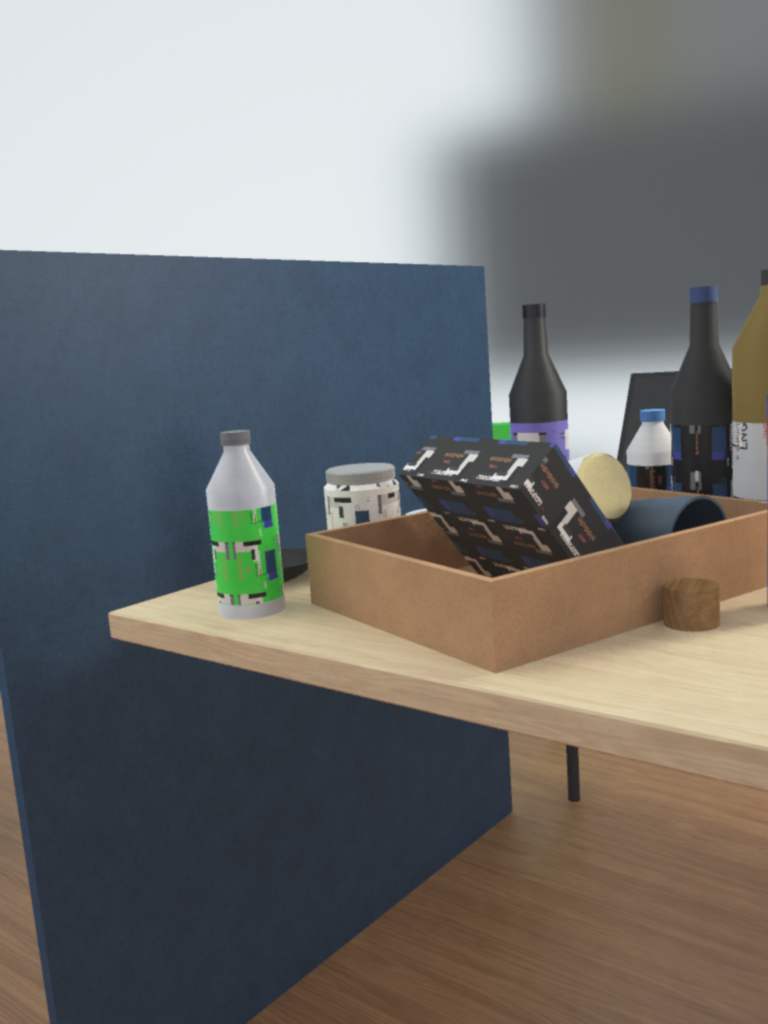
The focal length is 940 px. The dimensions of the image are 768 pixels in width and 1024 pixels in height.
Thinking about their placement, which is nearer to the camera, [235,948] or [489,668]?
[489,668]

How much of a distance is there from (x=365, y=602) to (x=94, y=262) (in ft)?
2.12

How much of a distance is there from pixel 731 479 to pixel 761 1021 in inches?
36.69

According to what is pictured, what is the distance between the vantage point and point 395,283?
5.652 feet

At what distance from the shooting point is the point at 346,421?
1.64m

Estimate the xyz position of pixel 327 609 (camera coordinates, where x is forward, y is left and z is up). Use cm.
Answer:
(96.7, 5.8, -10.0)

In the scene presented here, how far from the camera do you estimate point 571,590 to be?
783 mm

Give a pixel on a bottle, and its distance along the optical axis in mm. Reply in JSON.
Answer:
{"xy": [702, 406], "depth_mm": 1041}

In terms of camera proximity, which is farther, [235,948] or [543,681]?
[235,948]

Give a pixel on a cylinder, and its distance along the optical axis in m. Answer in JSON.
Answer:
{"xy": [691, 604], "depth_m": 0.809}

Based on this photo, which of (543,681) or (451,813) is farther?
(451,813)

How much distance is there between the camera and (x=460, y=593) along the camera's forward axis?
0.77 m

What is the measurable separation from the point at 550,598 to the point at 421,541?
0.992 feet

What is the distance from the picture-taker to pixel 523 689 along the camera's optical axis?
27.91 inches

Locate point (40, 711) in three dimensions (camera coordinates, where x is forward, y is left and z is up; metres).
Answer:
(1.213, 0.442, -0.257)

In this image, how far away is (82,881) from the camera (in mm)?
1276

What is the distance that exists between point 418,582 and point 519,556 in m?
0.16

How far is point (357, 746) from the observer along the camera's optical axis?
1.71m

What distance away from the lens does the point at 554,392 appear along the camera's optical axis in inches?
47.66
